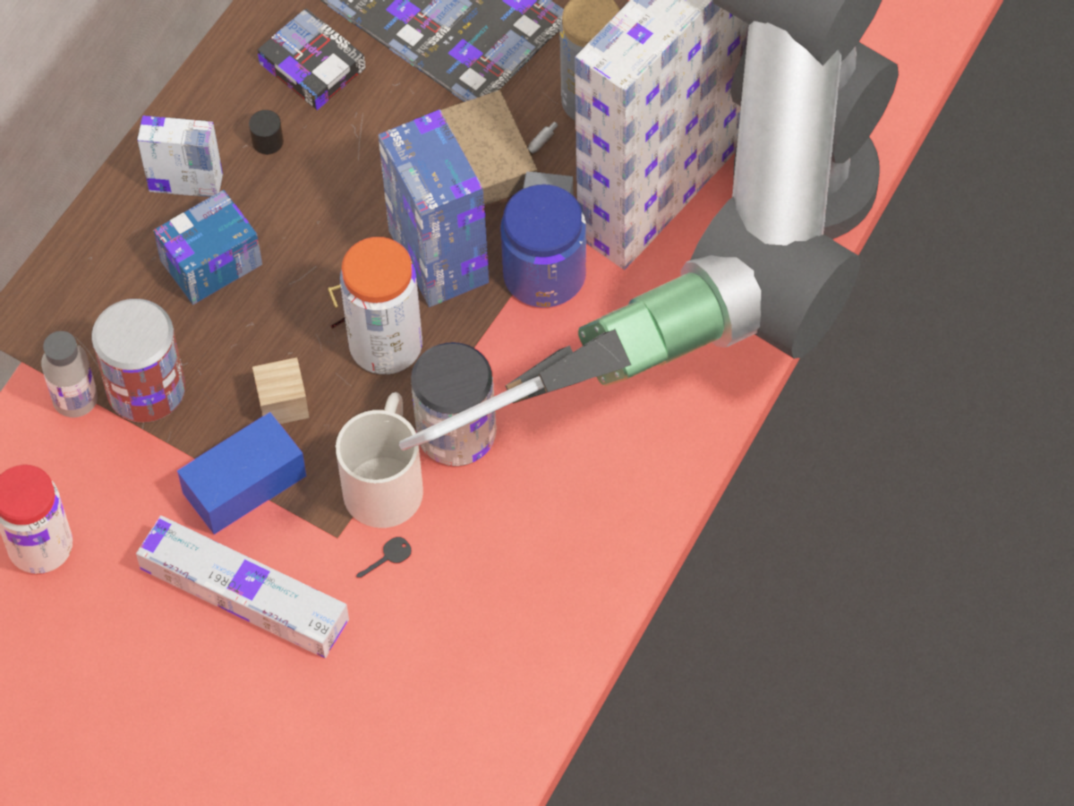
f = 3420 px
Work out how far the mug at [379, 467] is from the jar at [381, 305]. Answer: approx. 0.16 m
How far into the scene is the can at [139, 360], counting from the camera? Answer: approx. 3.10 m
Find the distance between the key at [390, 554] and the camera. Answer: approx. 3.12 m
